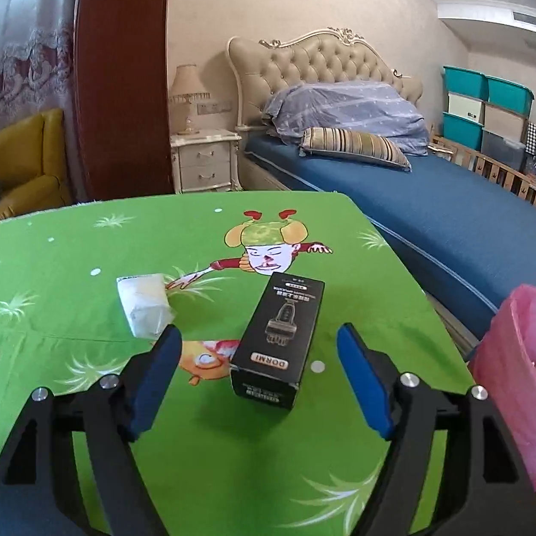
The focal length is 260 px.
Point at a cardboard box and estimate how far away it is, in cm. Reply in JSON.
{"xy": [269, 361], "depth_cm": 13.1}
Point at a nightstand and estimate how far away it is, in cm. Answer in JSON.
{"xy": [204, 157], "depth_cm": 152.2}
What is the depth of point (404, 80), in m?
1.922
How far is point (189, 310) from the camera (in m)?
0.217
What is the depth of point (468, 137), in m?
2.086
